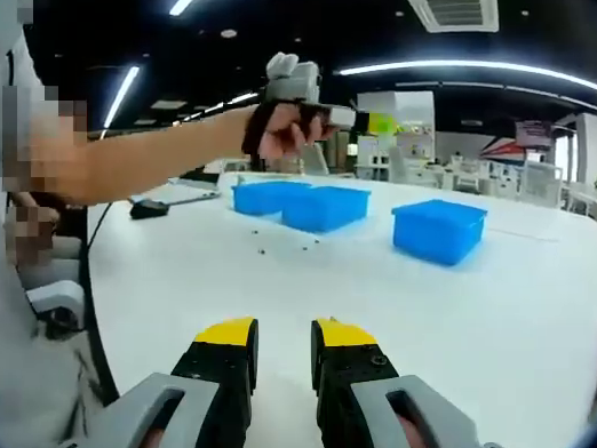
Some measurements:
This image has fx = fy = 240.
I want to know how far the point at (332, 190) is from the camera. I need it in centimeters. around 56.7 cm
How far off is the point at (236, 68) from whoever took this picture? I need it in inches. around 139.4 in
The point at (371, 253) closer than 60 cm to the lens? yep
